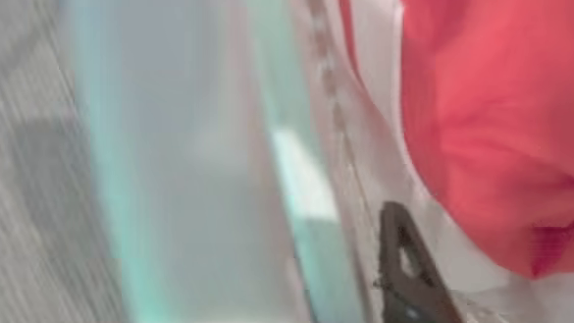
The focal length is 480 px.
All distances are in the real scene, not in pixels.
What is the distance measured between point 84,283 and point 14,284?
0.093 ft

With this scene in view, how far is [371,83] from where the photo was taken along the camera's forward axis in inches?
4.58

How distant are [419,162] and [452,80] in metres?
0.024

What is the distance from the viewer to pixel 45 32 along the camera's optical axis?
0.195m

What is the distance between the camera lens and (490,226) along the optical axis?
0.138 m

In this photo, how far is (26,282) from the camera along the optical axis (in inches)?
8.61

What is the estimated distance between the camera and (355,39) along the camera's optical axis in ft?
0.377

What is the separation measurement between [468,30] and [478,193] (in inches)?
1.85

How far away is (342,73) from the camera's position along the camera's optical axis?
11.9 cm

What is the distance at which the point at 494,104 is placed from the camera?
12.6cm

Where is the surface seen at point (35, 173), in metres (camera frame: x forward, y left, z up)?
(0.208, 0.098, -0.005)

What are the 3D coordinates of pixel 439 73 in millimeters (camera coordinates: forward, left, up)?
(122, -40, 23)

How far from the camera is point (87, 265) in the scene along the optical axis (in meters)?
0.216

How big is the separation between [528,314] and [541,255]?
2.6 cm

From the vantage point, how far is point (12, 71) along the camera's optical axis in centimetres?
19.9

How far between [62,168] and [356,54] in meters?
0.141

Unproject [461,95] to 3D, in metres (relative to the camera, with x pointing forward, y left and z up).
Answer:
(0.125, -0.047, 0.018)
